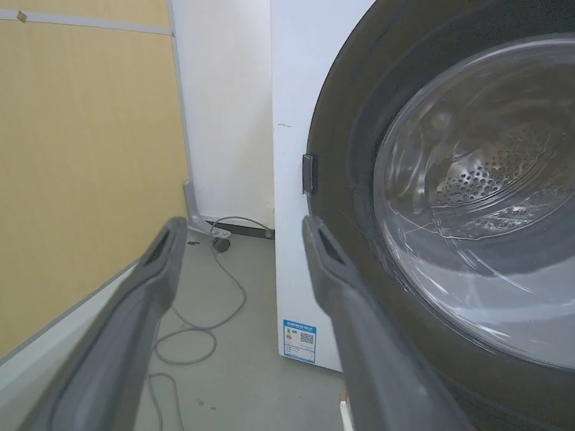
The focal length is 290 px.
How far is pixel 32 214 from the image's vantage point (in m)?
0.58

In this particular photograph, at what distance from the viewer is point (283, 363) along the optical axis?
69.8 cm

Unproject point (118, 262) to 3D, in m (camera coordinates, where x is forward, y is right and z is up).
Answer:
(0.867, -0.531, -0.150)

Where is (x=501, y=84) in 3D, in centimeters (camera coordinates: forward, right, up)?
(37.4, 26.0, 16.0)

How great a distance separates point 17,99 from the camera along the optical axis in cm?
50.5

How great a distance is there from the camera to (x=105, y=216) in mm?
786

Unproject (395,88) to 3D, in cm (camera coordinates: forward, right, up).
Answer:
(38.3, 13.5, 16.2)

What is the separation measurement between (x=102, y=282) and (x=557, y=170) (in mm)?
1034

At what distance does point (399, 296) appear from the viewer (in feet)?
1.57

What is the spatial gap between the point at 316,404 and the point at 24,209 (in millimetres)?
750

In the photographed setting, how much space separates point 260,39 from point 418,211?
0.71m

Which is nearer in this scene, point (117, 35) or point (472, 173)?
point (472, 173)

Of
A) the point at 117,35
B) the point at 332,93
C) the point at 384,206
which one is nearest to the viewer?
the point at 332,93

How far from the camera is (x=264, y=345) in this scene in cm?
74.4

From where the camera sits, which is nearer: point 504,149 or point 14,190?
point 504,149

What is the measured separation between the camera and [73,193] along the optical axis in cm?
67.6

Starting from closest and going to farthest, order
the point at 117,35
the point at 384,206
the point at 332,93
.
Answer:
the point at 332,93 < the point at 384,206 < the point at 117,35

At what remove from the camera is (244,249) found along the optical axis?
1.15m

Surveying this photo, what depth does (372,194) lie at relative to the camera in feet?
1.52

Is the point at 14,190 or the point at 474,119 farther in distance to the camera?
the point at 14,190

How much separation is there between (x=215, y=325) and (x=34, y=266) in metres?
0.47

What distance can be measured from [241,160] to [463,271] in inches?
31.23

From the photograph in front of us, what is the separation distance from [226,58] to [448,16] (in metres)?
0.77
